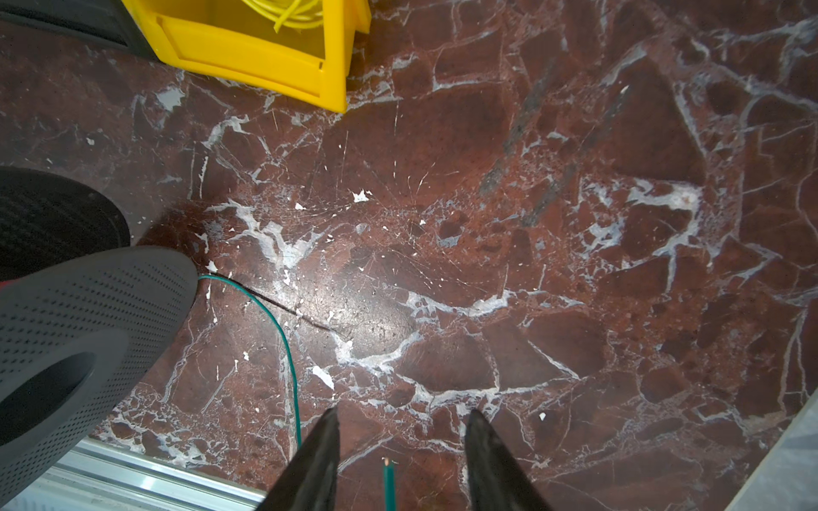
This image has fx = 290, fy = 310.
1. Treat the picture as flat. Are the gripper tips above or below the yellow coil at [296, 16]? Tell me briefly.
The gripper tips appear below the yellow coil at [296, 16] in the picture.
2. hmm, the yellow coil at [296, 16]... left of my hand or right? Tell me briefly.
Left, I think.
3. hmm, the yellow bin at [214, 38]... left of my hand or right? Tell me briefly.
Left, I think.
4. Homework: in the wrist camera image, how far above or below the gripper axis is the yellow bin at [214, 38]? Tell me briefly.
Looks like 11.8 centimetres up.
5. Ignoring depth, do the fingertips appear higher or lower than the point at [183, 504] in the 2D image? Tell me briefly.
In the 2D image, the fingertips appear higher than the point at [183, 504].
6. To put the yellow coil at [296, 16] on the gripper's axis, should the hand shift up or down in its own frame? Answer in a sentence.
You'd move up.
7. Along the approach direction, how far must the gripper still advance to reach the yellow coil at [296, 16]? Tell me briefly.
About 15.1 centimetres along the axis.
